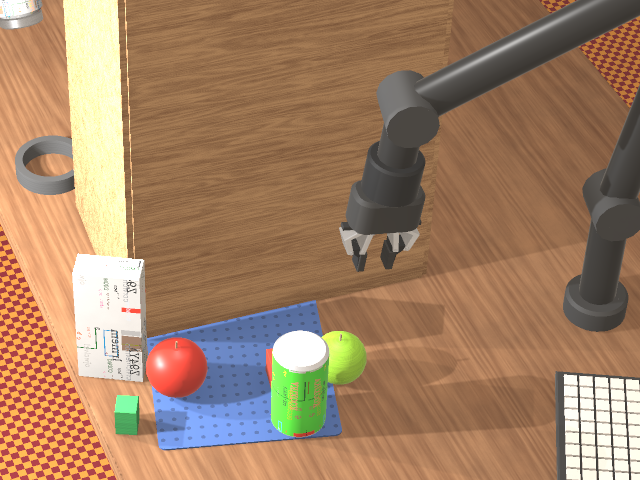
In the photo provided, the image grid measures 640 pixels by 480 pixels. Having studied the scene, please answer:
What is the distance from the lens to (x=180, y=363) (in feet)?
7.82

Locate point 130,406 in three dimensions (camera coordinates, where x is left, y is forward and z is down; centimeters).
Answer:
(22.4, 236.4, 19.7)

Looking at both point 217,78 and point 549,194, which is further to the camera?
point 549,194

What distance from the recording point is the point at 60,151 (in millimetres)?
2751

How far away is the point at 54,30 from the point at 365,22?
0.81 metres

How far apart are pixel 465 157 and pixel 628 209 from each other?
420mm

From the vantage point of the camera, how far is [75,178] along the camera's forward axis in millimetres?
2638

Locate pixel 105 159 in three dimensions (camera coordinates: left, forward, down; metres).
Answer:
(0.258, 2.404, -0.097)

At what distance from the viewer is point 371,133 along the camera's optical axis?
2399mm

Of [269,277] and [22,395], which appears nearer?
[269,277]

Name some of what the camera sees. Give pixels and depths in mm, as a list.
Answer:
- block [127,415]: 2360 mm

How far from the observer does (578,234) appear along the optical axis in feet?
8.77

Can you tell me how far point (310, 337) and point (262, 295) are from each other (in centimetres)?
19.6

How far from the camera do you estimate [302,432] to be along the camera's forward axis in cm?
237.6

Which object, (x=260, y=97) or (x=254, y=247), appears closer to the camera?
(x=260, y=97)

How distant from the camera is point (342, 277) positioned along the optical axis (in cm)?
255.0

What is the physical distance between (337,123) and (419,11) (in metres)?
0.17

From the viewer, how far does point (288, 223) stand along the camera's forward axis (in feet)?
8.04
